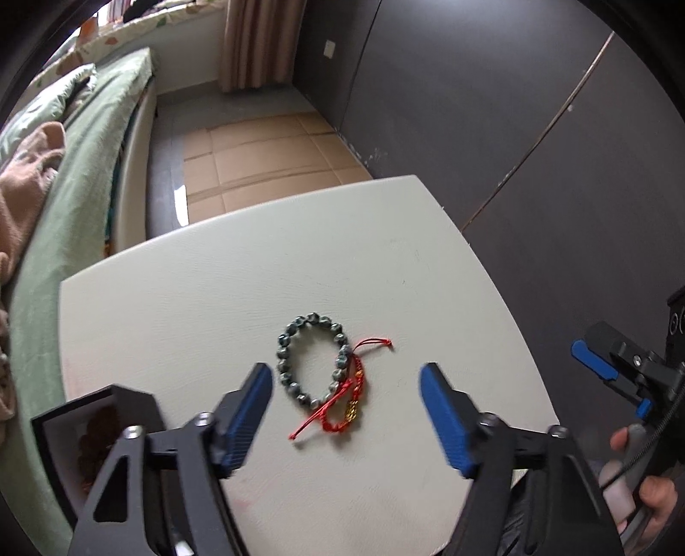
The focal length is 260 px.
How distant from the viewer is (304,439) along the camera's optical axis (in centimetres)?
16.4

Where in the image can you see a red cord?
(348, 404)

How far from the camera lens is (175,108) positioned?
3.039 ft

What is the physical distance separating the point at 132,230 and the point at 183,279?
17.22 inches

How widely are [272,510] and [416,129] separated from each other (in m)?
0.871

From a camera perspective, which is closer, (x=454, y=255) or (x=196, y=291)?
(x=196, y=291)

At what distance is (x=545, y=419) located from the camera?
20.1 centimetres

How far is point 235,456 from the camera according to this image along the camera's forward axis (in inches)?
2.50

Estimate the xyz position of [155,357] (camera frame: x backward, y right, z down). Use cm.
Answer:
(-15.9, -14.3, 4.5)

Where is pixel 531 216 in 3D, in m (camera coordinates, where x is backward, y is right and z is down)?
(-0.459, 0.414, -0.181)

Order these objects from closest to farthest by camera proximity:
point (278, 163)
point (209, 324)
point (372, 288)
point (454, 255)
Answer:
1. point (209, 324)
2. point (372, 288)
3. point (454, 255)
4. point (278, 163)

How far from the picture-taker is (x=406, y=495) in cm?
15.6

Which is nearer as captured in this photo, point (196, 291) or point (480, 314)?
point (196, 291)

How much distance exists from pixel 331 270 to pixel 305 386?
0.098 metres

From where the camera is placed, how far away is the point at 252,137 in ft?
3.012

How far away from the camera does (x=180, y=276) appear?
0.620 ft

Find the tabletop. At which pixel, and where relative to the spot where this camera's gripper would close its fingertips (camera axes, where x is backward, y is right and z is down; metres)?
(205, 299), offset (-0.057, -0.109, -0.033)

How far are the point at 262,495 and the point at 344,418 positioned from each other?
0.084 meters

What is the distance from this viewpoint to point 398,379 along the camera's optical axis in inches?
7.72
